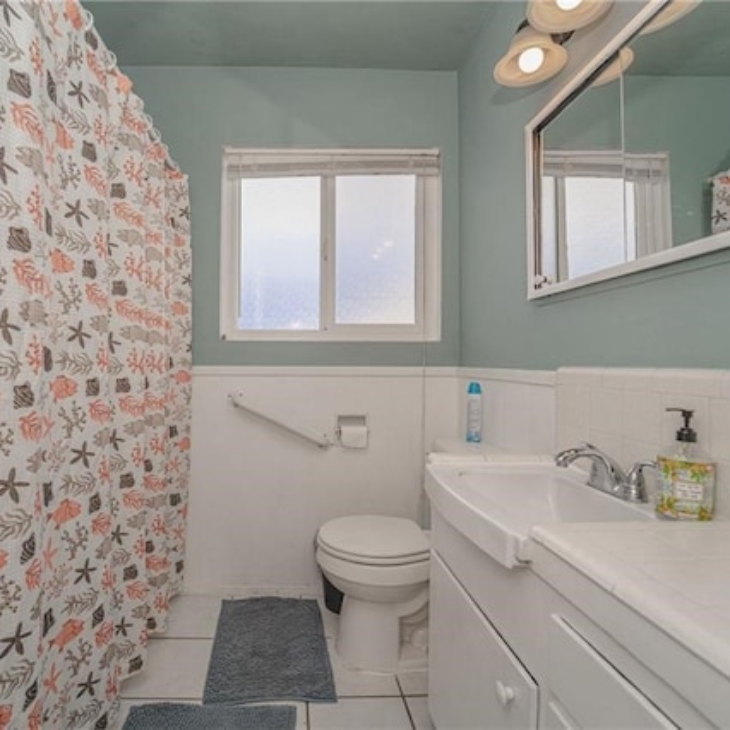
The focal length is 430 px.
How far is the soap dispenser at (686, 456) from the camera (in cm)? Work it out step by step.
Edges: (687, 408), (685, 520)
Real span ≈ 19.2 cm
Span in the image = √((687 - 685)² + (520 - 408)²) = 112 px
Distance = focal length × real span / span in the image = 430 × 19.2 / 112 = 73.7 cm
